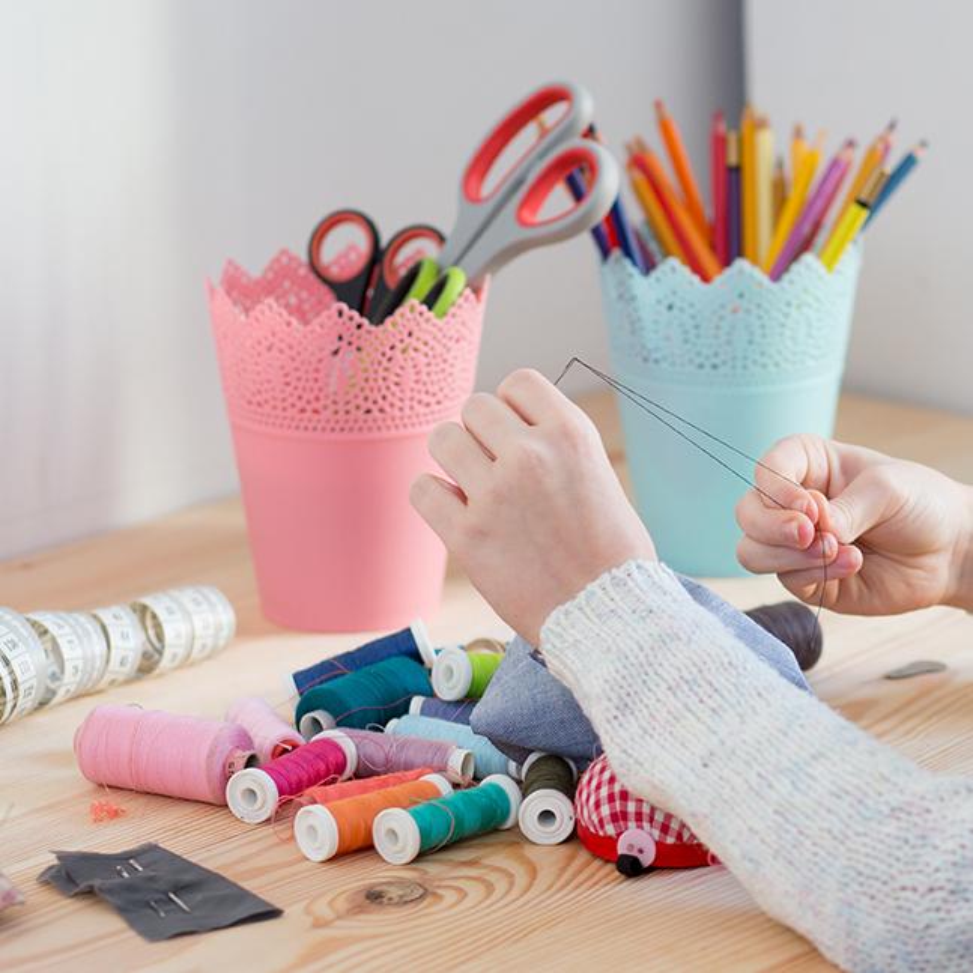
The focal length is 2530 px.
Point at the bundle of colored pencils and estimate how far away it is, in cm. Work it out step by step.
Location: (758, 197)
Opposite edges: (641, 203), (903, 179)
Size in pixels = √((903 − 641)² + (203 − 179)²) = 263 px
Actual size ≈ 13.3 cm
Distance = focal length × actual size ÷ size in pixels = 2530 × 13.3 ÷ 263 = 127.9 cm
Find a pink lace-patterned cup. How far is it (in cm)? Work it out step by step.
Location: (339, 441)
Opposite edges: (306, 263), (357, 630)
Size in pixels = √((357 − 306)² + (630 − 263)²) = 371 px
Actual size ≈ 17.4 cm
Distance = focal length × actual size ÷ size in pixels = 2530 × 17.4 ÷ 371 = 118.7 cm
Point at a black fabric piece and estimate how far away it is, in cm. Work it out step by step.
Location: (158, 892)
Opposite edges: (47, 868), (275, 916)
Size in pixels = √((275 − 47)² + (916 − 868)²) = 233 px
Actual size ≈ 8.8 cm
Distance = focal length × actual size ÷ size in pixels = 2530 × 8.8 ÷ 233 = 95.6 cm
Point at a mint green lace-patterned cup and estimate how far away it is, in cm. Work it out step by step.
Location: (722, 385)
Opposite edges: (659, 554), (803, 256)
Size in pixels = √((803 − 659)² + (554 − 256)²) = 331 px
Actual size ≈ 16.4 cm
Distance = focal length × actual size ÷ size in pixels = 2530 × 16.4 ÷ 331 = 125.4 cm
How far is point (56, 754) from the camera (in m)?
1.075
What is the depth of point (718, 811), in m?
0.907
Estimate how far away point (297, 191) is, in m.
1.379
